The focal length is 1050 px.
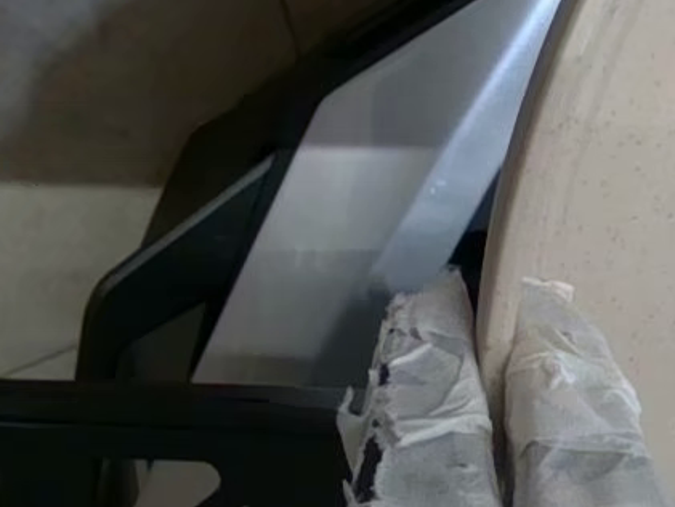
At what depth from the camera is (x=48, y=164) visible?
0.663 metres

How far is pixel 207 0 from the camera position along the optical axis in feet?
2.159

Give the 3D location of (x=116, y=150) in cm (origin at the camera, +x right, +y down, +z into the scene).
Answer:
(-13.6, -6.2, 67.1)

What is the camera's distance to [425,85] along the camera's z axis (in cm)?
46.2

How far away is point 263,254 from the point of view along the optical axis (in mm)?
473

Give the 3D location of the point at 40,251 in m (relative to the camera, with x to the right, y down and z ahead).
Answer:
(-0.186, 0.000, 0.677)

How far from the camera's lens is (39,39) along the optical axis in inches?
25.14

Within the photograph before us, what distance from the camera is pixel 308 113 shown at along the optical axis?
0.468 m

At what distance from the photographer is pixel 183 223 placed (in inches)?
18.84

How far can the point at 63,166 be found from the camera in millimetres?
664

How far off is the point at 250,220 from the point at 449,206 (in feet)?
0.293

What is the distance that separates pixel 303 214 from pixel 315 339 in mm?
58

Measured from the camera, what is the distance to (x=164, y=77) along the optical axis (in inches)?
26.19

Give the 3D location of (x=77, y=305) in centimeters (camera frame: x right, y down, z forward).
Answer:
(-16.9, 3.6, 69.6)

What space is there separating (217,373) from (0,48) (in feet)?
0.876
